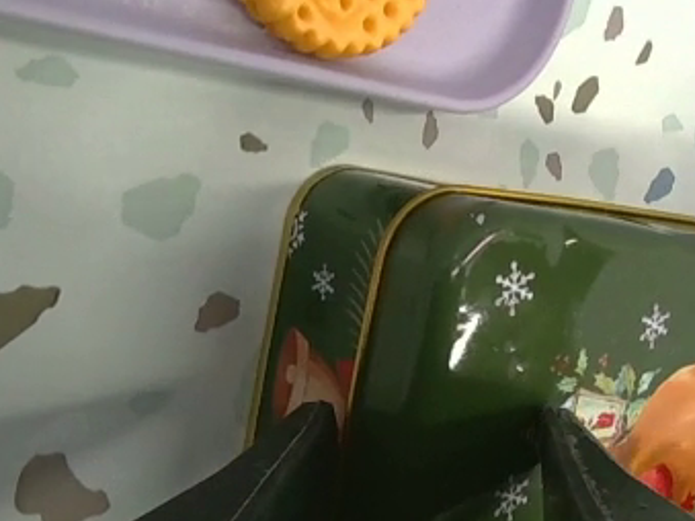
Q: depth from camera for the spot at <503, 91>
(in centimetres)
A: The spot at <503, 91> sits 18.1 centimetres from the camera.
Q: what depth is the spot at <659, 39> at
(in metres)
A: Seen from the camera, the spot at <659, 39> lies at a depth of 0.243 metres.
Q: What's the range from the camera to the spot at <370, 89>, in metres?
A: Looking through the camera, the spot at <370, 89> is about 0.157 metres away.
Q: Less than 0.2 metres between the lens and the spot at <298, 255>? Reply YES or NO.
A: YES
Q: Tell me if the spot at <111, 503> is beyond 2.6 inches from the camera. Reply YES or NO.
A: YES
